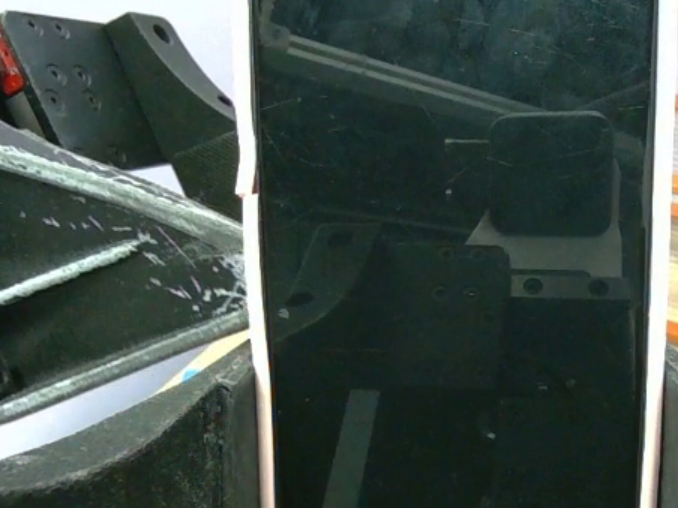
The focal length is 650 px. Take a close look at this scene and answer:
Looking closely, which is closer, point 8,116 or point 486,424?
point 486,424

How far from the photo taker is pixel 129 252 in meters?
0.141

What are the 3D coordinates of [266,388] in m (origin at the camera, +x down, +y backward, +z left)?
(0.025, -0.124, 0.013)

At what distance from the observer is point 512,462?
11.4 cm

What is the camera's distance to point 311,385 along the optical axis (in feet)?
0.400

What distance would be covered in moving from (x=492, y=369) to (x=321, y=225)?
1.56 inches

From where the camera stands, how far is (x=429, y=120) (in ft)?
0.363

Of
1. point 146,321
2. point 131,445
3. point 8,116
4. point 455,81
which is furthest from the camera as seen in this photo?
point 8,116

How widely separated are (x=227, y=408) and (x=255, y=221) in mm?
33

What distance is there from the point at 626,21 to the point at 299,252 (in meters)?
0.068

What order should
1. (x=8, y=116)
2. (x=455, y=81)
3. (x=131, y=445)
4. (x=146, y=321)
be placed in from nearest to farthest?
(x=131, y=445) < (x=455, y=81) < (x=146, y=321) < (x=8, y=116)

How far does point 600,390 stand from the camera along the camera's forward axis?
0.109 m

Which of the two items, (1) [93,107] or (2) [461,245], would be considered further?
(1) [93,107]

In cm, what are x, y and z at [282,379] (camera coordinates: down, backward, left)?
(2.3, -12.3, 1.0)

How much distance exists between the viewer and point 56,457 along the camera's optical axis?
8.6cm

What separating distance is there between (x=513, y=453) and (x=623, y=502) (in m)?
0.022

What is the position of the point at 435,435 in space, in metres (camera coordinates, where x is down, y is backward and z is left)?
(0.033, -0.117, -0.018)

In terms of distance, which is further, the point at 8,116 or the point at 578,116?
the point at 8,116

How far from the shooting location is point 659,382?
0.106 metres

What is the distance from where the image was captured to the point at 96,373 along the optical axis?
0.484 ft

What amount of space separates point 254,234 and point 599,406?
69 millimetres

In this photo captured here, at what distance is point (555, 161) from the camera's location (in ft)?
0.347

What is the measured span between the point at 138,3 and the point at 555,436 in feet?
2.053
